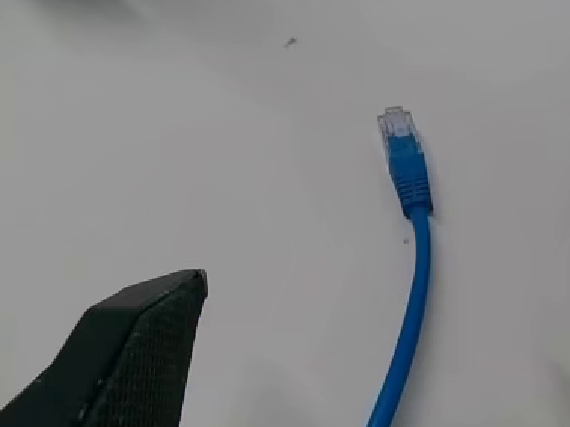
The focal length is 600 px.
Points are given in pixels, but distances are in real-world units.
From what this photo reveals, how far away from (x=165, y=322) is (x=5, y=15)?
228 mm

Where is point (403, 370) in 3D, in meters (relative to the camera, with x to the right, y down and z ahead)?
(0.029, 0.038, 0.142)

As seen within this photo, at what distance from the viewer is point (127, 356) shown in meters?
0.070

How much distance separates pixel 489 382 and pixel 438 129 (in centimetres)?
9.5

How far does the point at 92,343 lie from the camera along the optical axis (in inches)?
2.83

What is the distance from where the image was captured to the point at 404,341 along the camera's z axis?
0.148 metres

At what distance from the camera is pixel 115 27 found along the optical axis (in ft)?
0.831

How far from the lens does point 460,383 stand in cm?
14.5

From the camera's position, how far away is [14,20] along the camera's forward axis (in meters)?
0.261

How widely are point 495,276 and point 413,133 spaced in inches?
2.37

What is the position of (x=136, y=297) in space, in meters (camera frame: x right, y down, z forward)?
(-0.020, 0.012, 0.084)

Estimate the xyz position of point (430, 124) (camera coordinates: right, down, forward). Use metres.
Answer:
(0.052, -0.031, 0.208)

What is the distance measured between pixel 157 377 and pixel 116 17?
213 mm

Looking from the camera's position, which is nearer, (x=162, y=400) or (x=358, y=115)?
(x=162, y=400)

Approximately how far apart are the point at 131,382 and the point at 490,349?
0.108 metres

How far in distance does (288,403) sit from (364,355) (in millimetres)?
24

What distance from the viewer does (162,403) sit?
8.1 cm

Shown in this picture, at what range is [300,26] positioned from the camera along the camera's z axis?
24.7cm

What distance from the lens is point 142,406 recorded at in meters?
0.074
